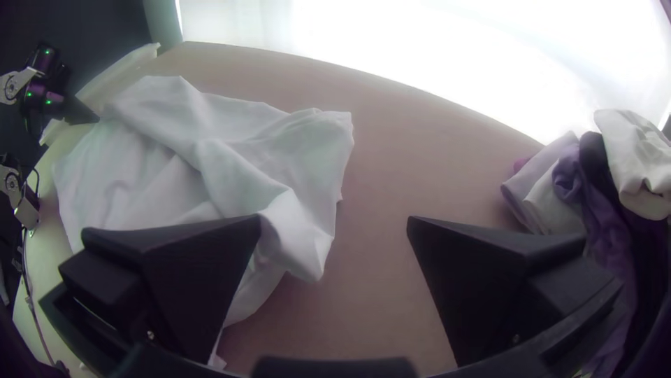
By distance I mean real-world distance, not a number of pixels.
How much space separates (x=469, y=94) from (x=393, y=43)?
226mm

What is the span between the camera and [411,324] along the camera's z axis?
6.24 inches

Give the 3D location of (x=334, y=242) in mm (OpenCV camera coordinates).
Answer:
(-2, 75, 212)

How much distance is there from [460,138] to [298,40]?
1.866ft

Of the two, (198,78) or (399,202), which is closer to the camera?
(399,202)

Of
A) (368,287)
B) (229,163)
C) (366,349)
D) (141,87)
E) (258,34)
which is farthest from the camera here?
(258,34)

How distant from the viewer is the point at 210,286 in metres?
0.062

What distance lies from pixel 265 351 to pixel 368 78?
429mm

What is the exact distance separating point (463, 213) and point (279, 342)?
0.221 m

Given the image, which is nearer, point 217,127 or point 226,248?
point 226,248

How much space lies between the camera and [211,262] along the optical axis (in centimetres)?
6.5

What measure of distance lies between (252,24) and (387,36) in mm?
478

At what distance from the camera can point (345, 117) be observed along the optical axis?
264mm

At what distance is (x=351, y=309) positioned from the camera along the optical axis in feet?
0.555

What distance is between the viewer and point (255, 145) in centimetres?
26.7

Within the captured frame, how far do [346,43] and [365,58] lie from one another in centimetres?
6.8

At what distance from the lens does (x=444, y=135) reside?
32.0 centimetres

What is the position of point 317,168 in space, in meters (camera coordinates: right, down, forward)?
(-0.018, 0.008, 0.231)

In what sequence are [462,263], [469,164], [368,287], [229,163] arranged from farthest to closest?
[469,164] > [229,163] > [368,287] > [462,263]

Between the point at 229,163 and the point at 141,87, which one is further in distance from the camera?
the point at 141,87

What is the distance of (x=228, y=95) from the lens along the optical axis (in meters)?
0.378

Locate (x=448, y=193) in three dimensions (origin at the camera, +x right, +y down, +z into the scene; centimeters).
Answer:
(12.8, 3.8, 25.1)

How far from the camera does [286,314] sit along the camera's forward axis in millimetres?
164
